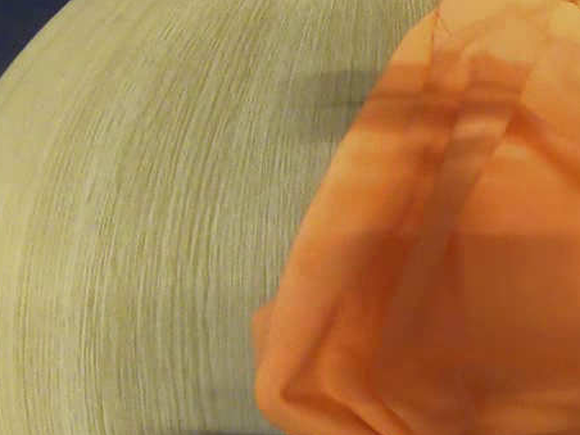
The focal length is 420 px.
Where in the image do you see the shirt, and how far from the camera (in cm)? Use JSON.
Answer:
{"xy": [552, 250], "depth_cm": 12.5}

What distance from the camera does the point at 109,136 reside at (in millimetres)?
228

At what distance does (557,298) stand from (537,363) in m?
0.03

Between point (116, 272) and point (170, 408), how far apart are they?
74 millimetres

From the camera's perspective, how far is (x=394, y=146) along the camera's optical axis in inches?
6.37

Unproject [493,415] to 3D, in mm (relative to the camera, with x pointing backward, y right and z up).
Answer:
(-111, 66, -76)

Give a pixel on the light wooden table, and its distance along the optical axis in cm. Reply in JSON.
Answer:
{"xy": [116, 238], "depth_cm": 19.1}

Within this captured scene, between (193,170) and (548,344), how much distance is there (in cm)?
17.5

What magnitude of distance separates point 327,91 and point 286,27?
0.08 metres

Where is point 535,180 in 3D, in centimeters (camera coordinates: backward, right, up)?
(-14.1, 9.4, 2.0)

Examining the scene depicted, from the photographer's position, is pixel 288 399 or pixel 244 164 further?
pixel 244 164

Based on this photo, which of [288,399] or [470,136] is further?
[470,136]

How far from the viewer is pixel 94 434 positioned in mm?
152

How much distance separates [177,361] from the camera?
156 mm

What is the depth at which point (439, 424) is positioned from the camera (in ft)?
0.37

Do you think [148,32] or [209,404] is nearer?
[209,404]

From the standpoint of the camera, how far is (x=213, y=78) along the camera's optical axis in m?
0.23

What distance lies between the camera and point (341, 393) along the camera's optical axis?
12.4cm

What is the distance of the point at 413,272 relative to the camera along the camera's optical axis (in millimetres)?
136
